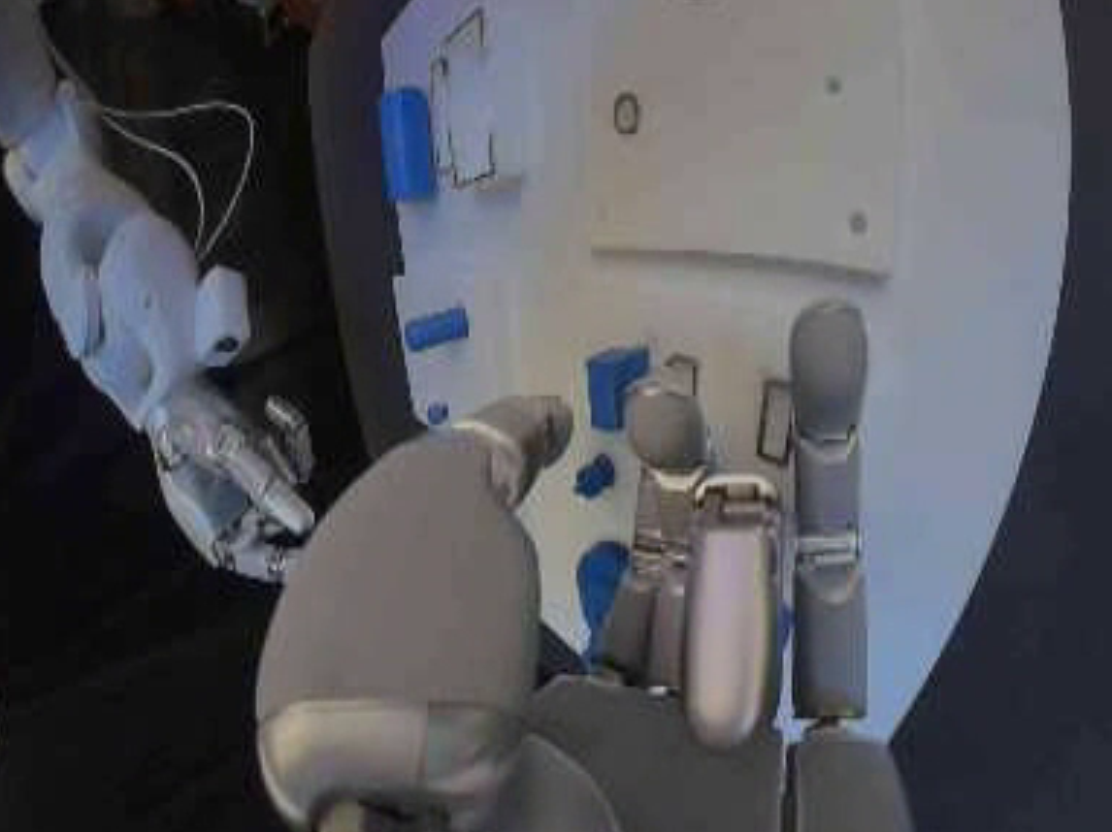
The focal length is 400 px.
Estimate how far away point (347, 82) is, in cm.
30.8
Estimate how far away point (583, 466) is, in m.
0.216
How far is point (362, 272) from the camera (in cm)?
40.8
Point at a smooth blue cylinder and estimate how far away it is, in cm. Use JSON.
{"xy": [406, 120], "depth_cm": 20.2}
